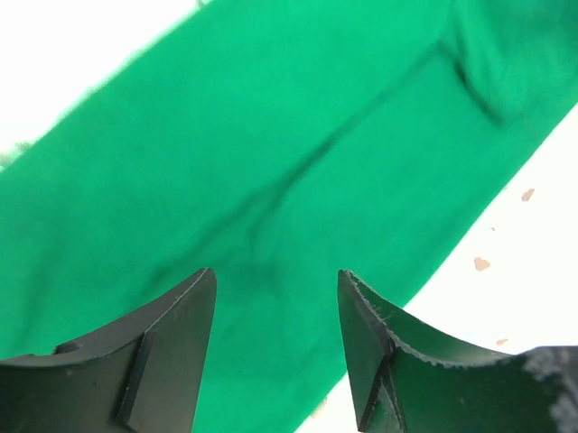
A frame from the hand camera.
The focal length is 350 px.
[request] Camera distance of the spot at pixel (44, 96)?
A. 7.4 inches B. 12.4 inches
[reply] A
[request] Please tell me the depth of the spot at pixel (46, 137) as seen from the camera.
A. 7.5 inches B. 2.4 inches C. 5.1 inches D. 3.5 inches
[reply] A
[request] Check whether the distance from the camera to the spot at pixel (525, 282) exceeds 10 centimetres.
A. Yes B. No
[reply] A
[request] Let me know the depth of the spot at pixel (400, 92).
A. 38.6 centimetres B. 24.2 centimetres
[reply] B
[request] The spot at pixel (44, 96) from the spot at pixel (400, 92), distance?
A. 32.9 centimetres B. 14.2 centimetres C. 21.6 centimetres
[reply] C
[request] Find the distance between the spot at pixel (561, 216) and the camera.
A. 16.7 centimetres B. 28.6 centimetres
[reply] B
